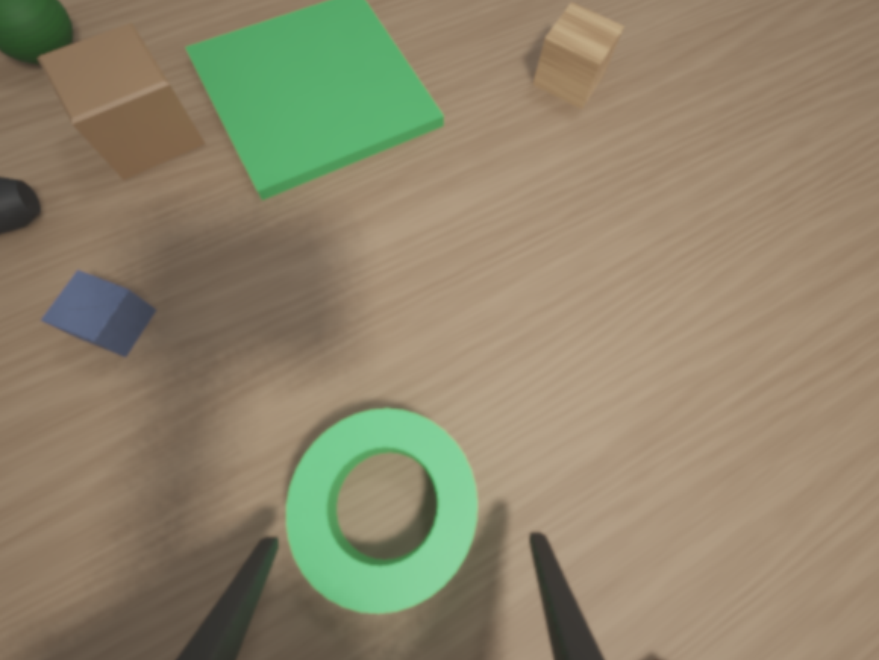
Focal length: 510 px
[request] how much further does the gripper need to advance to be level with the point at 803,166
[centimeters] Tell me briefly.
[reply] 11.3 cm ahead.
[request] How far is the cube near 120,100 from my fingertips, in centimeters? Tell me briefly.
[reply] About 17.1 cm straight-line.
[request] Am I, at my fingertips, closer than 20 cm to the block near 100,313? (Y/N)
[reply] Y
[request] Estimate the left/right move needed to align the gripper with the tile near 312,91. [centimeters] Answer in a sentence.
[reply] It's 4.3 cm left.
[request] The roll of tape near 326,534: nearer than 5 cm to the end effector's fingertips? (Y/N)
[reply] Y
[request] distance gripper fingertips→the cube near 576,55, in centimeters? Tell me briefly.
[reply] About 19.0 cm.
